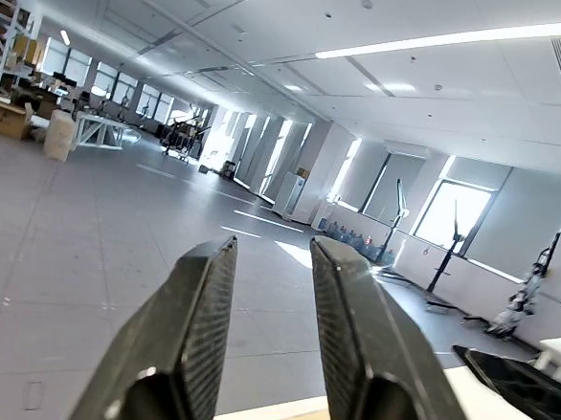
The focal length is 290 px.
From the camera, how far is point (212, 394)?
0.065m

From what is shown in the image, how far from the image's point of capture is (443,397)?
50 mm

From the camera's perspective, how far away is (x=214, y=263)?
0.072 meters

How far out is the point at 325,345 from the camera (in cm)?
7.1

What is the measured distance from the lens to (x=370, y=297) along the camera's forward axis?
0.063m

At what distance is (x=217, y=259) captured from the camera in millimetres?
74

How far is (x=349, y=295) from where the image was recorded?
6.3 centimetres

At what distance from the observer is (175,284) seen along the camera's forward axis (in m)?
0.066

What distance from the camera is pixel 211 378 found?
65 millimetres
